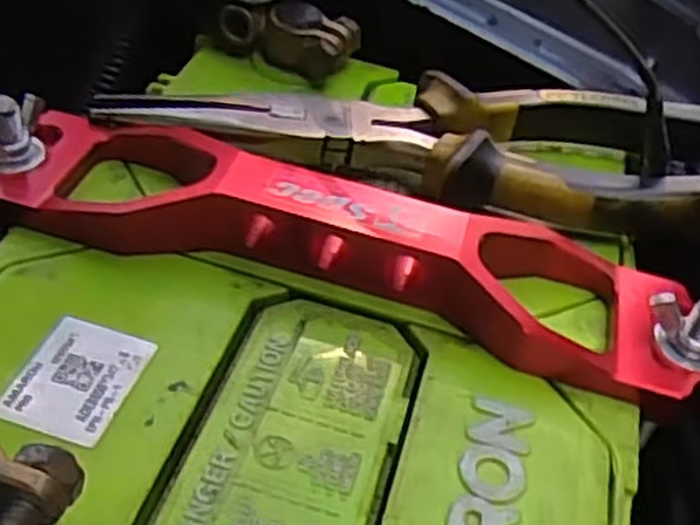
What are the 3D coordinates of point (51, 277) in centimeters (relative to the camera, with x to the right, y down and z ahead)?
(-7.5, 0.4, 22.2)

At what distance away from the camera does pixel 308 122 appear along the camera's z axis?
0.265 m

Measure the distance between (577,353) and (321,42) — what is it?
141mm

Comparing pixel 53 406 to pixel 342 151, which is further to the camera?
pixel 342 151

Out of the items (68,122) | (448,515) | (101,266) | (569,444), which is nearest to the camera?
(448,515)

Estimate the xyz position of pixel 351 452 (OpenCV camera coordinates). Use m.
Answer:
(0.000, 0.042, 0.196)

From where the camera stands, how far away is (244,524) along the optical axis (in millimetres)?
179

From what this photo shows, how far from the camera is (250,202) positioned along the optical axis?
22.6 cm

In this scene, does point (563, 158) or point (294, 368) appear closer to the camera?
point (294, 368)

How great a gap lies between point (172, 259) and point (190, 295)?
1.5 centimetres

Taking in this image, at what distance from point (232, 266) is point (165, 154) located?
4.4cm

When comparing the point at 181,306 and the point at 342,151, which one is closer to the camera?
the point at 181,306

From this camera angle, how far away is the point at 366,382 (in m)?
0.212

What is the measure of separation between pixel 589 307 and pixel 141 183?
0.133 m

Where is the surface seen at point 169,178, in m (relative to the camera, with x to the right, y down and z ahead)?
(-0.053, -0.025, 0.260)

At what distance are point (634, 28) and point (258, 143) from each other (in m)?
0.166

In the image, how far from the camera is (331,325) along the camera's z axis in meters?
0.225

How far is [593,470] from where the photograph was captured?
0.201 metres

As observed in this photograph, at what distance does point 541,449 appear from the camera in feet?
0.668

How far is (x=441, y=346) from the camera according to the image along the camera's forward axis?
0.740ft

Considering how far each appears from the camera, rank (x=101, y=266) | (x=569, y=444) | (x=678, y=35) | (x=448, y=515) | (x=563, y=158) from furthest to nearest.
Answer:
(x=678, y=35) → (x=563, y=158) → (x=101, y=266) → (x=569, y=444) → (x=448, y=515)

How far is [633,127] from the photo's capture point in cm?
29.0

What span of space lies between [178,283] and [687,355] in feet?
0.435
